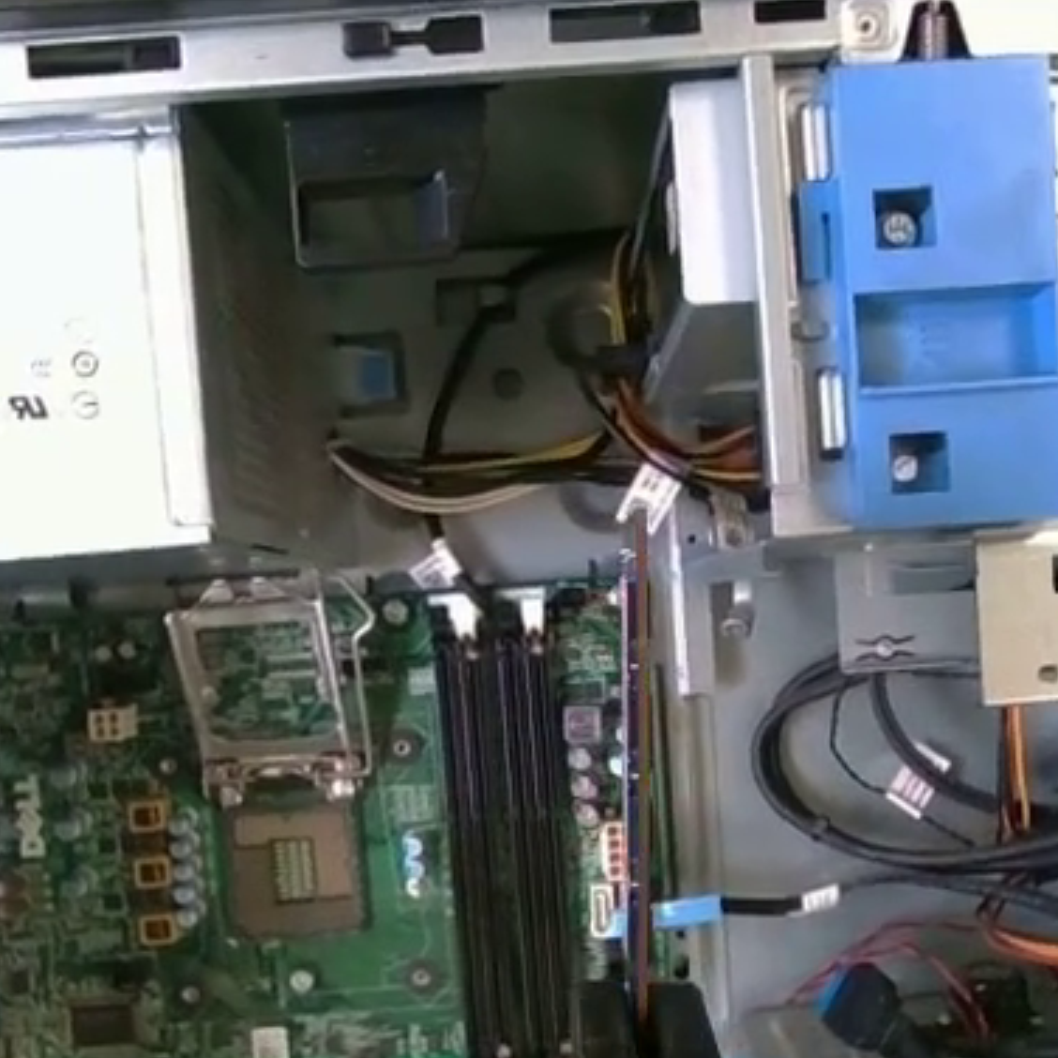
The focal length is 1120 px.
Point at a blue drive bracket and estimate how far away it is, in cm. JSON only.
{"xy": [932, 279], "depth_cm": 19.6}
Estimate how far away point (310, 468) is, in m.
0.30
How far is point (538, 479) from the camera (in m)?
0.35
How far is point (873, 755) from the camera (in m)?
0.36
